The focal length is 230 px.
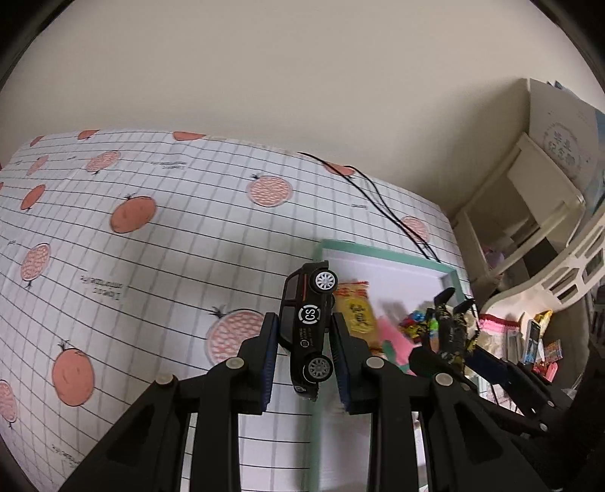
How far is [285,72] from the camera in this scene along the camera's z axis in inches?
11.48

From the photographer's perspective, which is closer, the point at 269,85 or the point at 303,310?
the point at 303,310

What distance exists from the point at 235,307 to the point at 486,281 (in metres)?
0.463

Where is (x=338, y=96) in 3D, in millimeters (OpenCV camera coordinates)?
(62, -266, 318)

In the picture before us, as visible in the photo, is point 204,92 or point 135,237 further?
point 204,92

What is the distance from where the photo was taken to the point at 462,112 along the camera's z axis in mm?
291

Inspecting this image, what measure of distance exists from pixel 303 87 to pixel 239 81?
110mm

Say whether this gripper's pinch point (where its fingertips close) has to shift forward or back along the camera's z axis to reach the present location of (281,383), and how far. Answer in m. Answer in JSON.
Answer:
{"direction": "forward", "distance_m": 0.075}

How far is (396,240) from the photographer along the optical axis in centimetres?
35.0

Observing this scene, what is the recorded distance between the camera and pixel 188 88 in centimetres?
29.2

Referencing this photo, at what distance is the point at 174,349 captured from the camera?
0.191 metres

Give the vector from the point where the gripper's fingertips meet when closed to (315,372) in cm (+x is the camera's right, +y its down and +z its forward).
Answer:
(0.7, 1.7, -3.7)

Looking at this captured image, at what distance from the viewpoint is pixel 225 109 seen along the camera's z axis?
0.346 meters

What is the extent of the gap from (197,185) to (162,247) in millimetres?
110

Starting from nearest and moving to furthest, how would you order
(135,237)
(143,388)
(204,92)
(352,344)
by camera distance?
1. (352,344)
2. (143,388)
3. (135,237)
4. (204,92)

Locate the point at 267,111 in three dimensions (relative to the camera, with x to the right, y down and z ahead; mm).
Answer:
(-58, -254, 349)

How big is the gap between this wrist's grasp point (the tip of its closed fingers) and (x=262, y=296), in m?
0.126

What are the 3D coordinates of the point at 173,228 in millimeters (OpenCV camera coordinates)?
(-154, -33, 250)

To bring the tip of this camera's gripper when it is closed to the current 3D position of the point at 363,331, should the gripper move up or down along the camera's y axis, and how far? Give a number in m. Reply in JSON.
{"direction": "down", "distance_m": 0.034}

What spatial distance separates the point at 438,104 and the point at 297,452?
21.23 inches

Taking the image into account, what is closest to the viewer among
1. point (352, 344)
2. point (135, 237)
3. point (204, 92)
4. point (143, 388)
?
point (352, 344)

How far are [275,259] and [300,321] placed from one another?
181mm

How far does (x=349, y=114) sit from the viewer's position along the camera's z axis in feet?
1.118

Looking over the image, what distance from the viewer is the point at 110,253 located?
20.1cm

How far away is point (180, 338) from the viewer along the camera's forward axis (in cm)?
19.9

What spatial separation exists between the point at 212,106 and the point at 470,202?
1.977 ft
